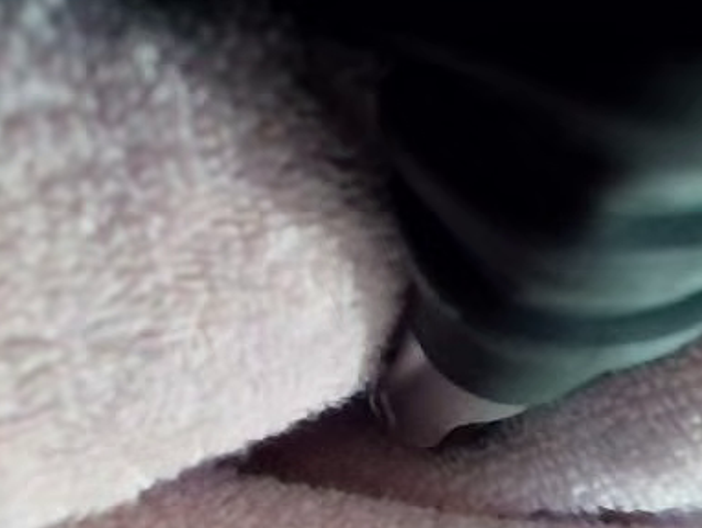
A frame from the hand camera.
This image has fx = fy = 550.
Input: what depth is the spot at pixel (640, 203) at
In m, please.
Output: 0.065 m
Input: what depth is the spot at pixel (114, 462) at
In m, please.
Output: 0.072 m
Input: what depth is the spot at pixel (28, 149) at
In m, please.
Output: 0.065 m
